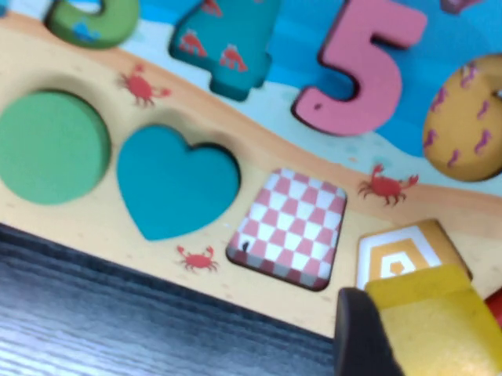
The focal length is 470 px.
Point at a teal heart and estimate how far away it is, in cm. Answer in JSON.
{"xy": [178, 186], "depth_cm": 13.4}
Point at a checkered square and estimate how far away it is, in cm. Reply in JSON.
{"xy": [285, 239], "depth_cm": 14.7}
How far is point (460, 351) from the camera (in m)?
0.107
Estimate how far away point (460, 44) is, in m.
0.129
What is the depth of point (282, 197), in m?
0.144
